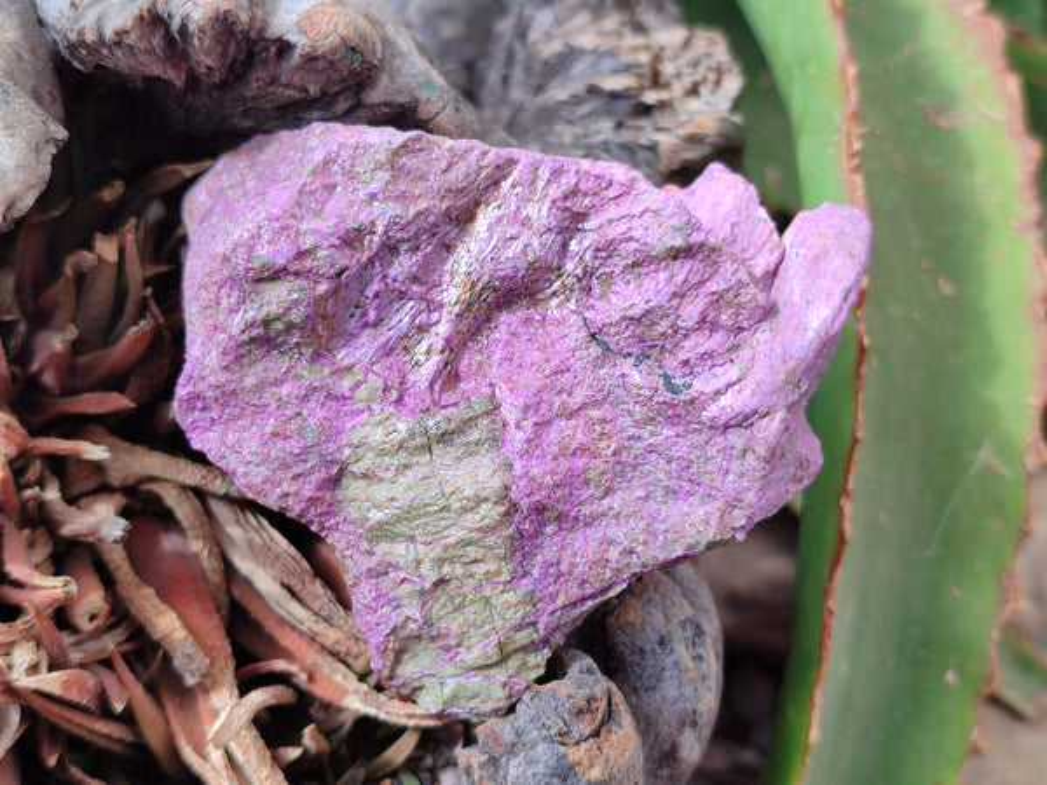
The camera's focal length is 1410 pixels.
Input: Say the depth of the stichtite specimen at pixel <501, 375>.
(A) 22.7 cm
(B) 10.4 cm
(C) 49.6 cm
Output: A
Input: How much distance separates the camera from the dried brown leaf at pixel <314, 662>?
(A) 24.0 cm
(B) 35.4 cm
Output: A
Input: Could you tell me whether the stichtite specimen at pixel <501, 375> would fit into a gap 8 cm wide?
(A) No
(B) Yes
Output: A
